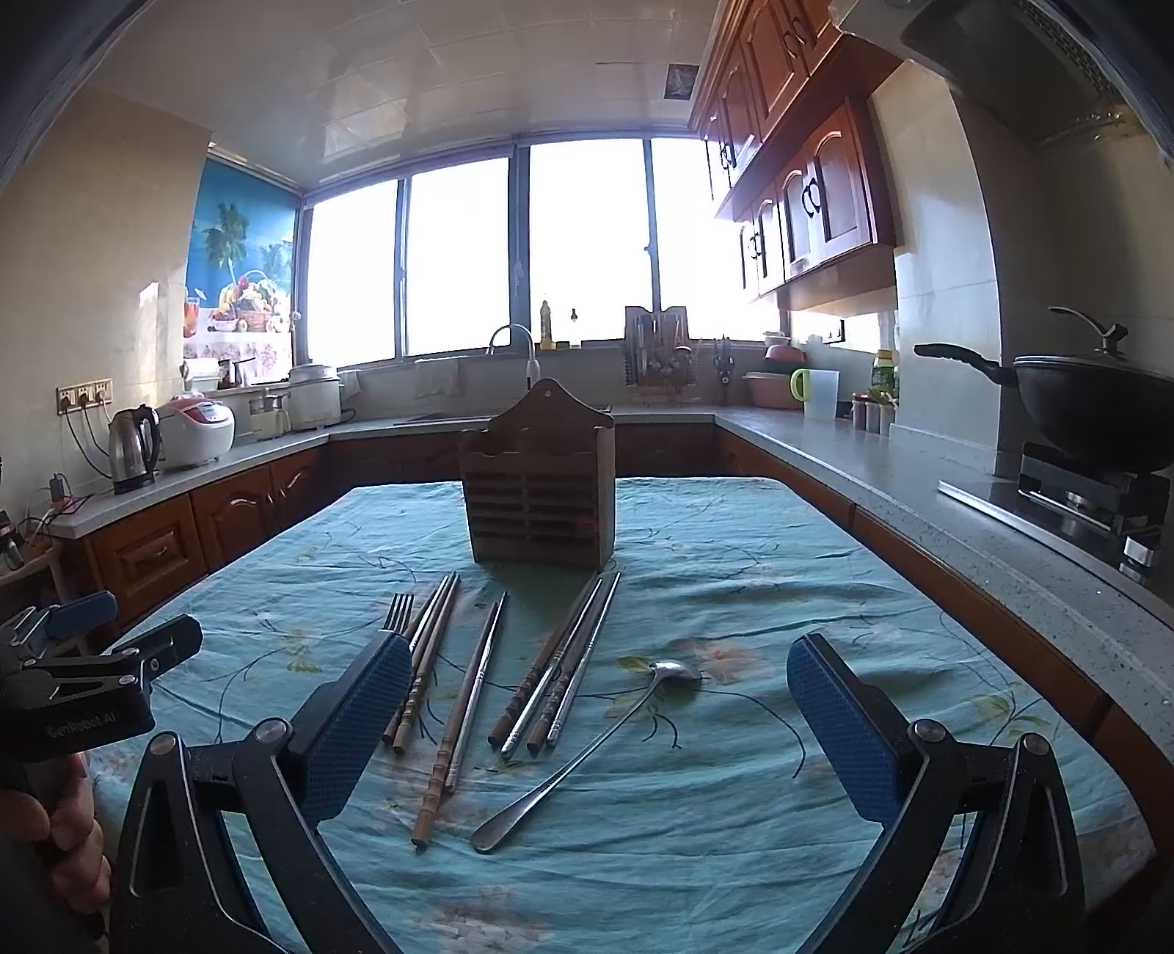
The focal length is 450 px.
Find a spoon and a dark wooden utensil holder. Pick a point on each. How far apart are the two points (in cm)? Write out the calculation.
Spoon: at (503, 823), depth ≈ 16.5 cm
Dark wooden utensil holder: at (540, 472), depth ≈ 42.3 cm
Offset across the image ≈ 17.5 cm
Depth offset = 42.3 - 16.5 = 25.8 cm
Total distance = √(offset across the image² + depth offset²) = √(17.5² + 25.8²) = 31.2 cm
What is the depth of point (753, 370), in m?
1.781
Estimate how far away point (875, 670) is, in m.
0.243
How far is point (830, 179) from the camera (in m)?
0.851
